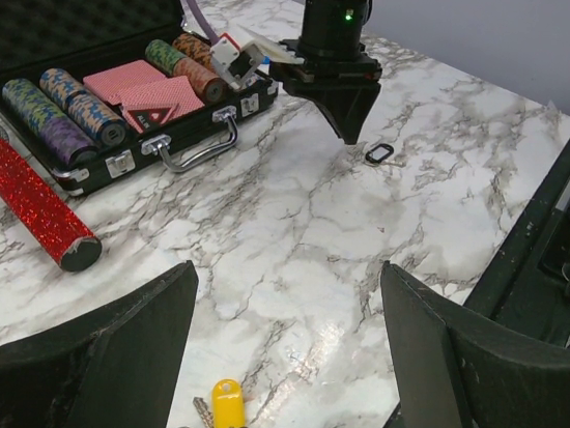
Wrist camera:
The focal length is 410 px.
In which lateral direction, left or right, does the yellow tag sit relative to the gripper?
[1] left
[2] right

[1]

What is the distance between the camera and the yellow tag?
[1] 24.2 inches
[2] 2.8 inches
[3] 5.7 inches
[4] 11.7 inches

[4]

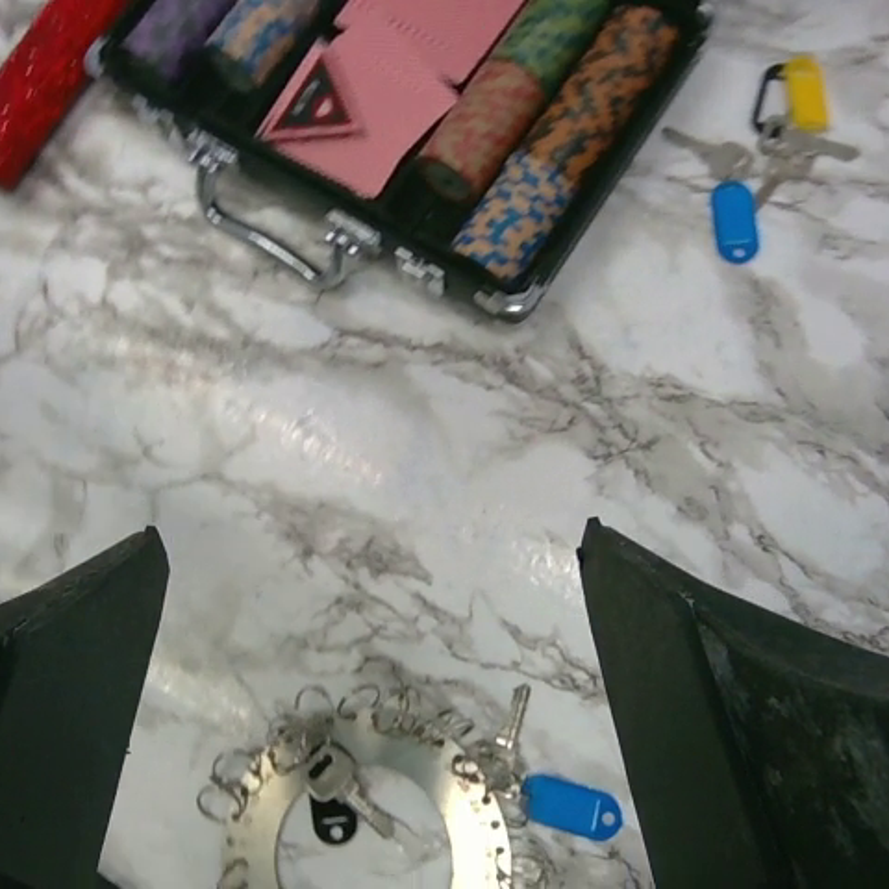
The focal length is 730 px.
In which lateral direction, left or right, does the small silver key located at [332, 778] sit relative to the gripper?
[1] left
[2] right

[1]

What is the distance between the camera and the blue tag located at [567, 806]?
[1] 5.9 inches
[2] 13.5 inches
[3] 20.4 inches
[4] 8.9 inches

[2]

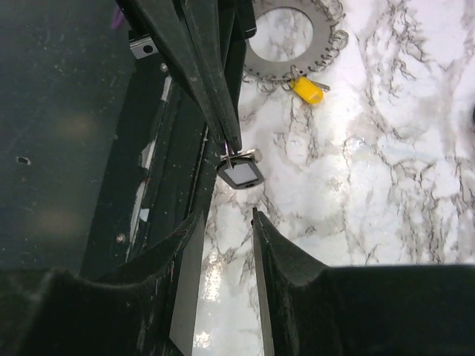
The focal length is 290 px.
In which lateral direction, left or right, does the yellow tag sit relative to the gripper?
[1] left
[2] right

[2]

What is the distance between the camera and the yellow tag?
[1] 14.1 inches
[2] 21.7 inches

[1]

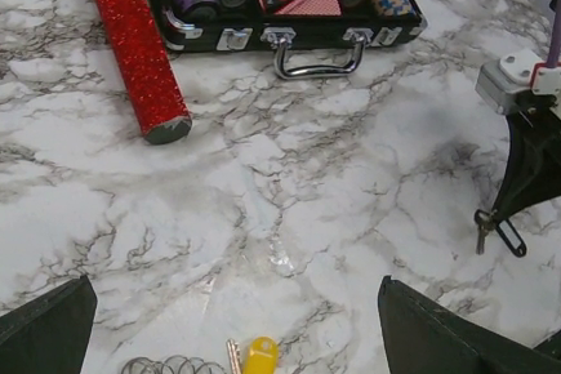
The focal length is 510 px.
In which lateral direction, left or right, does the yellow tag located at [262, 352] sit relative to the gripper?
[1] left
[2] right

[2]

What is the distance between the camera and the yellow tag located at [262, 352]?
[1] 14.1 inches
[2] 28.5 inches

[1]

